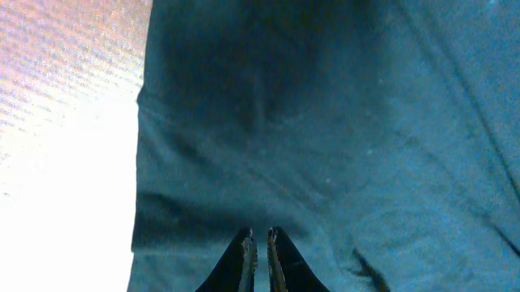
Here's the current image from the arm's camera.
Prompt: From the fingertips, how far forward (along the gripper axis) is the fabric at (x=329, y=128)? Tell me briefly.
Response: Around 62 millimetres forward.

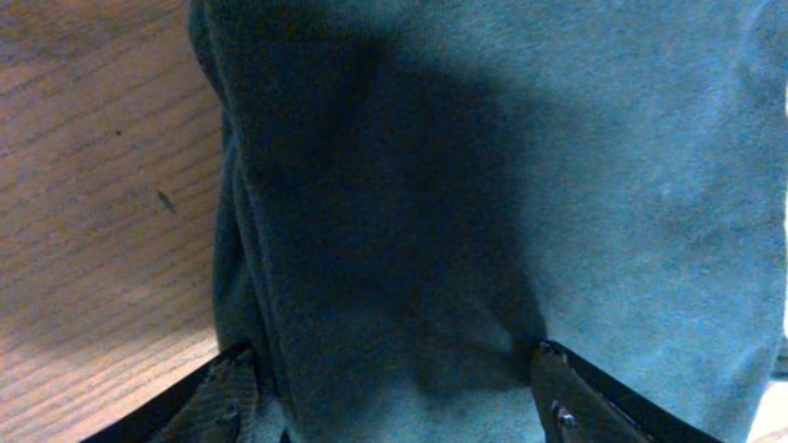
Prompt: From the fingertips, how far forward (along the gripper axis) is the garment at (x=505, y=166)? Tell me briefly.
Response: Around 19 millimetres forward.

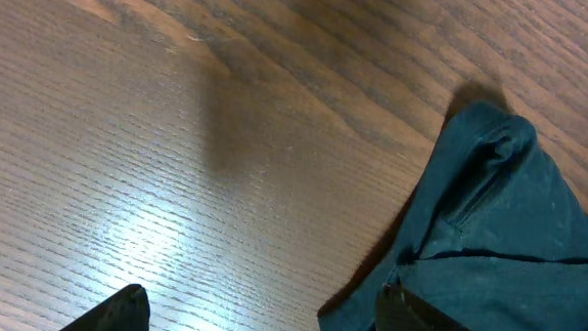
Prompt: From the fingertips, how far forward (along the gripper axis) is the garment at (x=487, y=255)? Tell me briefly.
Response: Around 96 millimetres forward.

